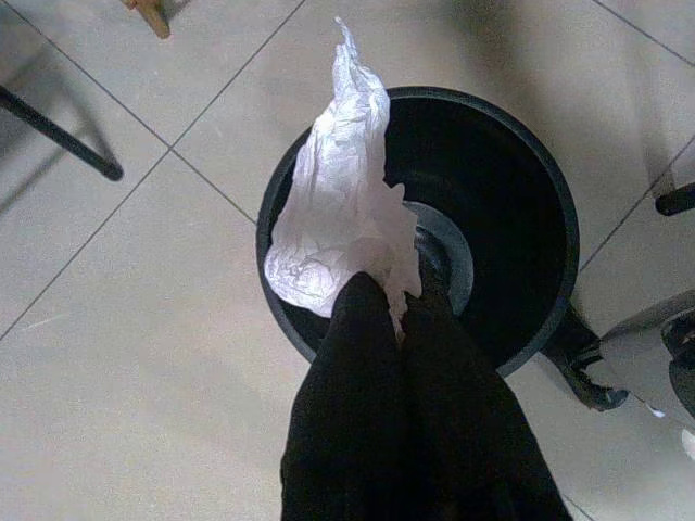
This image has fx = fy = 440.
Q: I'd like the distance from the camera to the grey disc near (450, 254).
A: ~56.0 centimeters
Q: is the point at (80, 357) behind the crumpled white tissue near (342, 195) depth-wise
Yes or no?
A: yes
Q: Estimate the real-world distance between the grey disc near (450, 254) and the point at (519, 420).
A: ~51.1 centimeters
